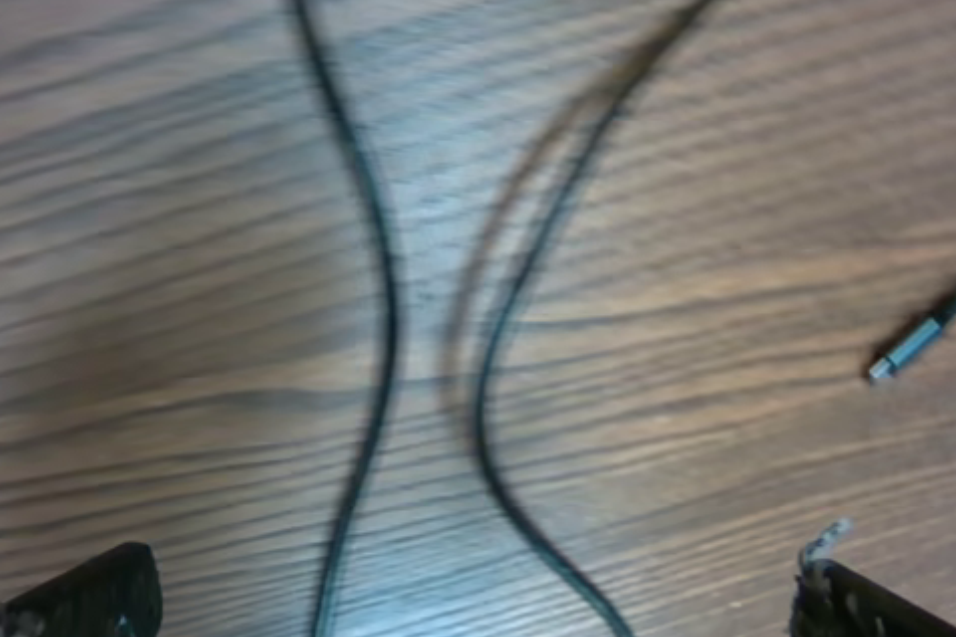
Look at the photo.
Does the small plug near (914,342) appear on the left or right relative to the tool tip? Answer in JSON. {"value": "right"}
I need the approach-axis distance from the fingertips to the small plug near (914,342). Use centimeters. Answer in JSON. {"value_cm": 13.4}
